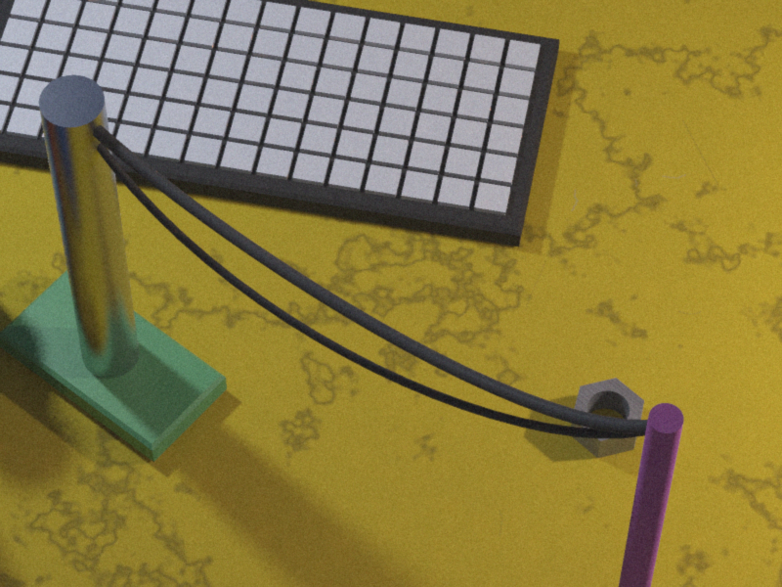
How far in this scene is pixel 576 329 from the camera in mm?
1325

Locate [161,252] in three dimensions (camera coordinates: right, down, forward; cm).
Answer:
(-11.7, -2.1, 134.8)

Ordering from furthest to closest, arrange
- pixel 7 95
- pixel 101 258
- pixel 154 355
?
pixel 7 95, pixel 154 355, pixel 101 258

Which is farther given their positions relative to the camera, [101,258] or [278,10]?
[278,10]

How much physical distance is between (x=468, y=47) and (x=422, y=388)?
0.36 m

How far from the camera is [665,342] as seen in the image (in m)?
1.32

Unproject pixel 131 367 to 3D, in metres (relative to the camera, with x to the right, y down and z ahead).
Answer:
(-0.127, 0.036, 1.290)

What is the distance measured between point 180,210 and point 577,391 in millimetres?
229

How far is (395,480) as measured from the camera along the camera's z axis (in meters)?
1.28

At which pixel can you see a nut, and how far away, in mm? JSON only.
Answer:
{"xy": [612, 400], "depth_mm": 1292}

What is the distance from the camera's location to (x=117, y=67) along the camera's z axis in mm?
1392

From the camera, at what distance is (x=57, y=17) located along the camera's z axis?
4.626 feet

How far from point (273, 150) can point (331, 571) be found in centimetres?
23.8

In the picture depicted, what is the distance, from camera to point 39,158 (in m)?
1.37

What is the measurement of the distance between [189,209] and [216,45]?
306mm

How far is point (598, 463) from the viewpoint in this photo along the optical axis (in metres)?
1.28

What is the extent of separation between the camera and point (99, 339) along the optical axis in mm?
1260
